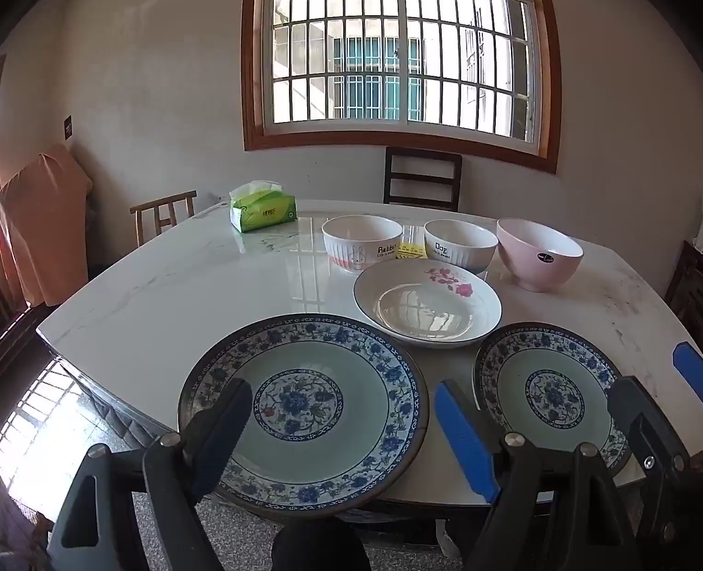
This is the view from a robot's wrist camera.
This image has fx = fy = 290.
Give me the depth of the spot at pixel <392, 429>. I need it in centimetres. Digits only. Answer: 17.7
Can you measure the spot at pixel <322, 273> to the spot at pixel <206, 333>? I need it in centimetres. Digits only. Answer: 17.9
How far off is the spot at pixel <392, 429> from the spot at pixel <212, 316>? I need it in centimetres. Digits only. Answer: 24.1
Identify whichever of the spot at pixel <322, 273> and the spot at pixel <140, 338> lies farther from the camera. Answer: spot at pixel <322, 273>
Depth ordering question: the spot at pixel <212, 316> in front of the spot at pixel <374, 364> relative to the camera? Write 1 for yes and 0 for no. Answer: 0
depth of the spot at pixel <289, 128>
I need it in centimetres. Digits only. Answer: 123.8
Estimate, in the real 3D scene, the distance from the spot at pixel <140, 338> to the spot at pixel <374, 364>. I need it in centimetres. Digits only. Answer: 27.2
